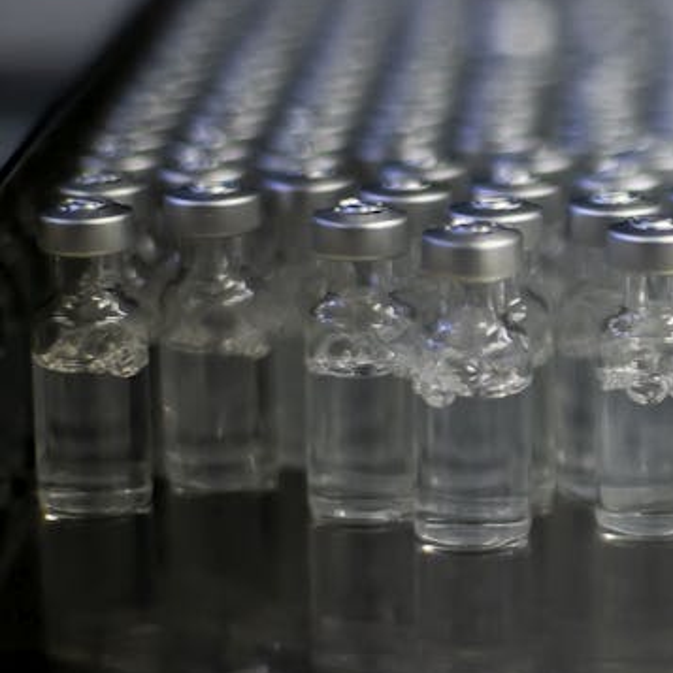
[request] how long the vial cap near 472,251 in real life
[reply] About 1.3 centimeters
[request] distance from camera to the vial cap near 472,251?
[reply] About 41.4 centimeters
